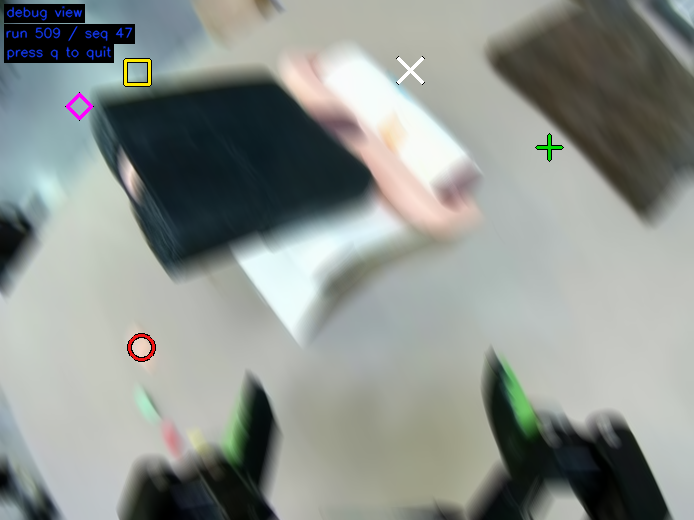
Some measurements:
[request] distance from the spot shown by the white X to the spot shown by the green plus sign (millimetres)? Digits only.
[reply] 113
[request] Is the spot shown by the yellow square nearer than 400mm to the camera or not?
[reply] No
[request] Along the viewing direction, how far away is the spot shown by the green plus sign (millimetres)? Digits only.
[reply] 234
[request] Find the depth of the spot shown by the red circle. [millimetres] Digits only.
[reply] 263
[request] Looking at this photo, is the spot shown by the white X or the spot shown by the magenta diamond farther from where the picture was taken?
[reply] spot shown by the magenta diamond
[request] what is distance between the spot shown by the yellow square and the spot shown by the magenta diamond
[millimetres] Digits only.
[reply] 268
